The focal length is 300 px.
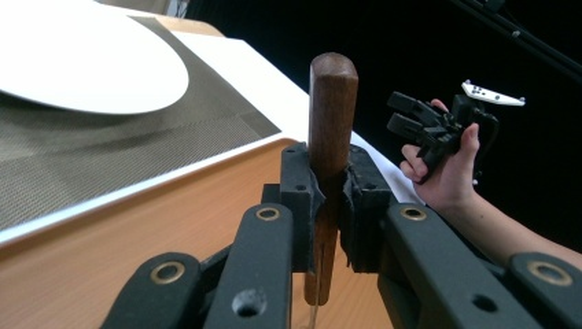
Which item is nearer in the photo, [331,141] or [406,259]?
[406,259]

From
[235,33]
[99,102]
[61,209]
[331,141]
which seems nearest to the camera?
[331,141]

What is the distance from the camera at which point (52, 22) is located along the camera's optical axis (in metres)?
0.31

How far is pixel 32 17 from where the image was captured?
0.969 ft

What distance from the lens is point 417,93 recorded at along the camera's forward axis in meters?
1.10

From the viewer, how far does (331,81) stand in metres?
0.08

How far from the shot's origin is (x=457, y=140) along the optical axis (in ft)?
1.35

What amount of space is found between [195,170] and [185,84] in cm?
10.8

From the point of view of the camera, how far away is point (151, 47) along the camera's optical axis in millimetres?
350

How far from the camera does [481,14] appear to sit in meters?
0.97

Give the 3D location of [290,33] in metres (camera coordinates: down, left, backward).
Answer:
(-0.550, 0.003, -1.244)

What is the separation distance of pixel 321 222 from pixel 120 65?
1.099ft

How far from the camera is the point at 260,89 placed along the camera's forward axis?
505 millimetres

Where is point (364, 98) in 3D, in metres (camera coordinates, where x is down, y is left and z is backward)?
(-0.263, -0.288, -1.171)

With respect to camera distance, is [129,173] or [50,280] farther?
[129,173]

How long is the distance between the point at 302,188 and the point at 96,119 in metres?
0.26

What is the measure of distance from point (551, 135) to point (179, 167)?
1238 millimetres

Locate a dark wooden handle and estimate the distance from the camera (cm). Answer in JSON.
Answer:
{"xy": [332, 103], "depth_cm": 8.4}
